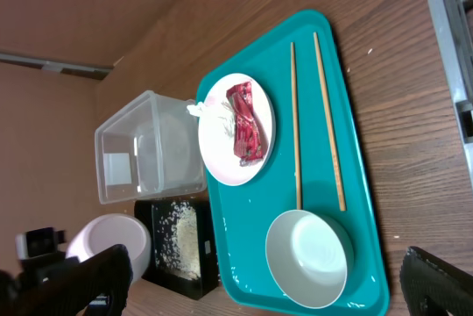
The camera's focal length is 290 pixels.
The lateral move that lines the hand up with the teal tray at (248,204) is 0.030 meters to the left.
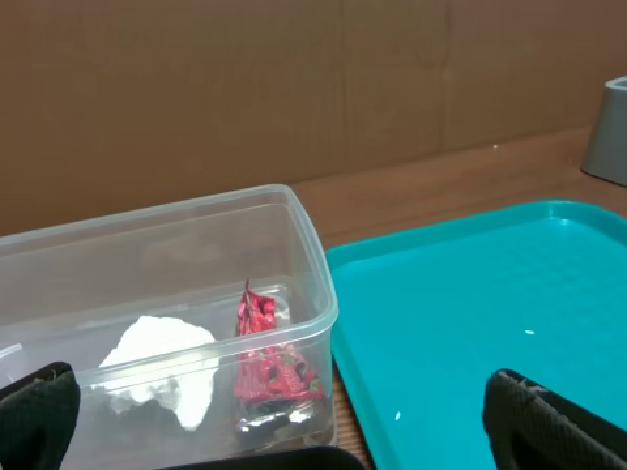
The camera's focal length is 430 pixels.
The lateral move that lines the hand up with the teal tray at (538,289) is 0.211 meters to the right.
